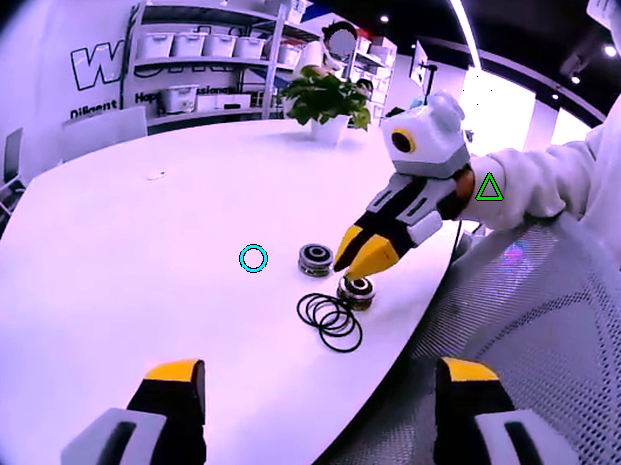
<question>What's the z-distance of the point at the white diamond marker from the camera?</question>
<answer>374.5 cm</answer>
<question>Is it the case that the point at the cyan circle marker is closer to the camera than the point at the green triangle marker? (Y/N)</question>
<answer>N</answer>
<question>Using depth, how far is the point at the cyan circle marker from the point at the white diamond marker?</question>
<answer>584.4 cm</answer>
